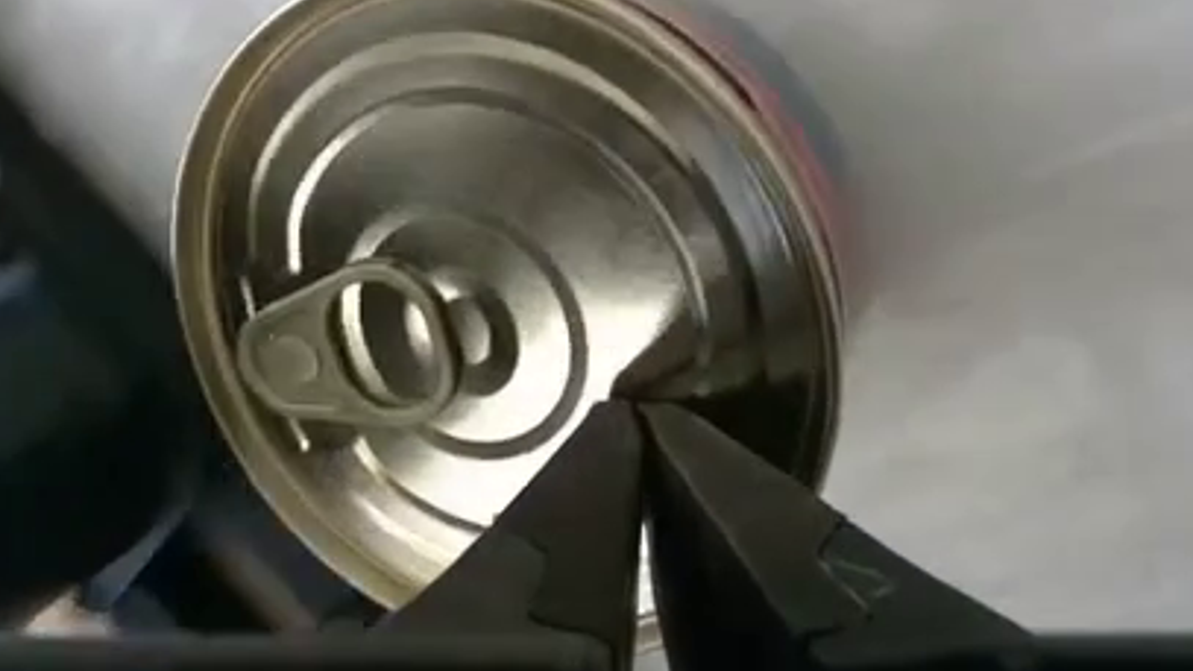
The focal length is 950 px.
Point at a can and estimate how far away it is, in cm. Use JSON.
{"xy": [508, 232], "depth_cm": 11.5}
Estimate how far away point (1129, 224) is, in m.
0.12
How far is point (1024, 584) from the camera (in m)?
0.14
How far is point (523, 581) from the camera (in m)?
0.06
